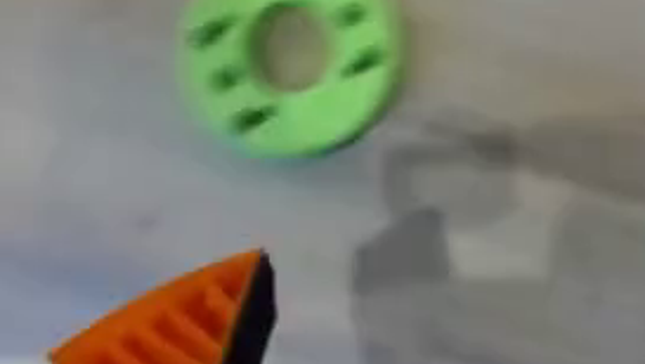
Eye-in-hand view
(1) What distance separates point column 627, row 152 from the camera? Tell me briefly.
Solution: About 36.2 centimeters.
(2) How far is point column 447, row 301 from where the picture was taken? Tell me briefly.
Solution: Close to 37.8 centimeters.
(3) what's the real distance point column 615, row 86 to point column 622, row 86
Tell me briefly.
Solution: It comes to 0.3 centimeters.
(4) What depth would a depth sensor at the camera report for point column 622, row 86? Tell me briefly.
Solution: Depth: 36.2 centimeters.
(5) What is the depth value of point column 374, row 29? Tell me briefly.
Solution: Approximately 35.9 centimeters.
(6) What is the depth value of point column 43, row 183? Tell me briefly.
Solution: It's 40.7 centimeters away.
